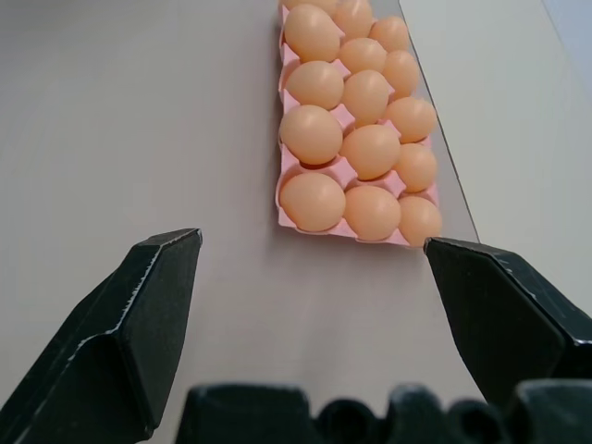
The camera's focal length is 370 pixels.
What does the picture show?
A pink tray of brown eggs sits on a plain pale surface, with dark gripper fingers in the foreground.
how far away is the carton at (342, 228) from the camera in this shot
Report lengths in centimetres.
24.2
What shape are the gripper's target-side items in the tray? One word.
Oval
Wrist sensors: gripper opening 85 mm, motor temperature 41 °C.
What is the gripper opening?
The gripper opening is 85 mm.
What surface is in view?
A plain, light grey surface
